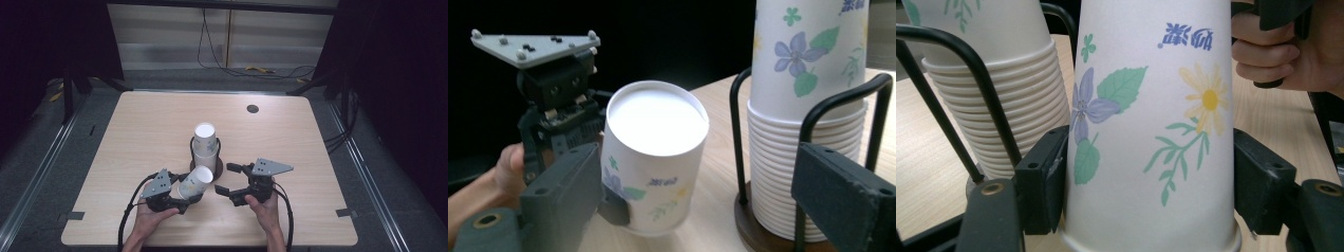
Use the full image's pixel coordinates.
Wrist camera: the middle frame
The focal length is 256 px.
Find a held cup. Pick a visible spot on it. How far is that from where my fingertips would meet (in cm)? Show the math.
Where the fingertips would meet: at (694, 155), depth ≈ 11.2 cm
Held cup: at (655, 158), depth ≈ 11.8 cm
Forward = object depth − fingertip depth = 11.8 − 11.2 = 0.6 cm
Right of the fingertips ≈ -1.8 cm
Down from the fingertips ≈ 0.2 cm
Distance = √(forward² + right² + down²) = √(0.6² + (-1.8)² + 0.2²) = 1.9 cm
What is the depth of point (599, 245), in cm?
24.1
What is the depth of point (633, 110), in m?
0.134
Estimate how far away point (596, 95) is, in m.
0.227
